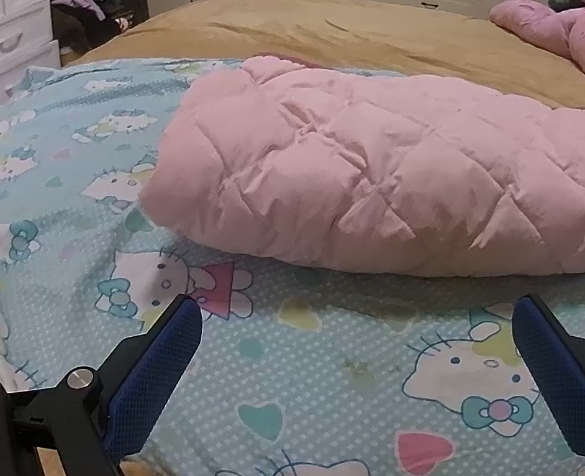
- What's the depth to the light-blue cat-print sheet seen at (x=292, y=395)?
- 22.4 centimeters.
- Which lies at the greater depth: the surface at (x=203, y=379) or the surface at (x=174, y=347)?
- The surface at (x=203, y=379).
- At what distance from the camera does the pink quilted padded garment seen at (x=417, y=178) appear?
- 24.6 centimeters.
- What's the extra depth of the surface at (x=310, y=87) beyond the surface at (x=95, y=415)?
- 28.0 centimeters.
